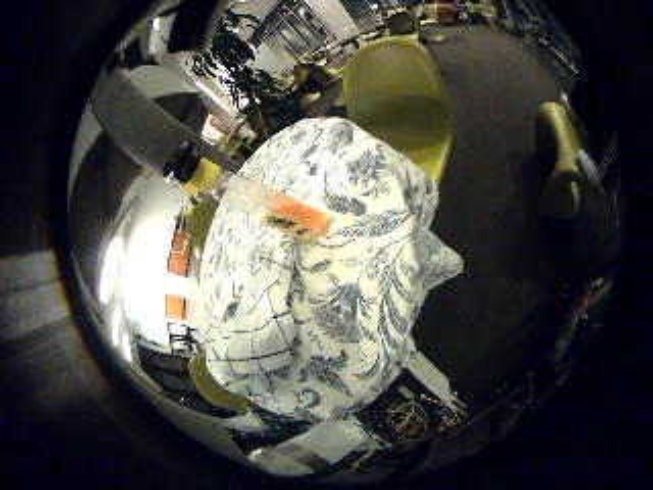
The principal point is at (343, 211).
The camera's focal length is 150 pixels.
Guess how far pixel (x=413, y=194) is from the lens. Roughly 35.2 centimetres.
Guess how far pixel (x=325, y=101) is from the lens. Roughly 252.4 centimetres.
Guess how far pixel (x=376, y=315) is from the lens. Roughly 16.0 centimetres.
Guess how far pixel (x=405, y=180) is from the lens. Roughly 31.0 centimetres.
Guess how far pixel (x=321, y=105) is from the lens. Roughly 251.9 centimetres.
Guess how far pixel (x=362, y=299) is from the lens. Roughly 17.7 centimetres.
